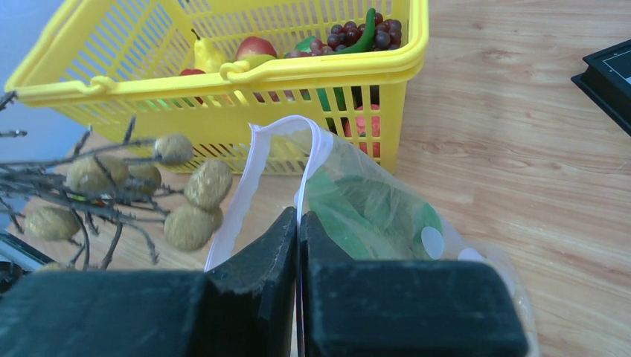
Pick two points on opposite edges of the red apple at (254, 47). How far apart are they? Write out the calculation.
True span ~ 6.0 cm
Endpoints: (238, 49), (273, 45)
Span in the image = sqrt((273 - 238)**2 + (49 - 45)**2) = 35 px
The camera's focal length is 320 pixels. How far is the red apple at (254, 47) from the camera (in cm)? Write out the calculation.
Distance = focal length * true span / span in the image = 320 * 6.0 / 35 = 54.9 cm
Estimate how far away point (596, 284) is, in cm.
32.5
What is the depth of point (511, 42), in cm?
50.1
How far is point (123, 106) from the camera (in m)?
0.341
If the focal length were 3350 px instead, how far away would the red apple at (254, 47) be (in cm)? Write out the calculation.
Distance = focal length * true span / span in the image = 3350 * 6.0 / 35 = 574.3 cm
